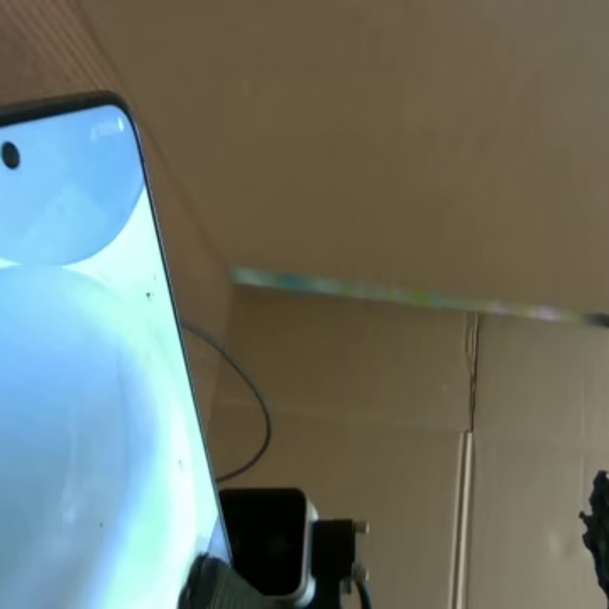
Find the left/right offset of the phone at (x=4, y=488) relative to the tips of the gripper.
Roughly 3.9 centimetres to the left for the phone at (x=4, y=488).
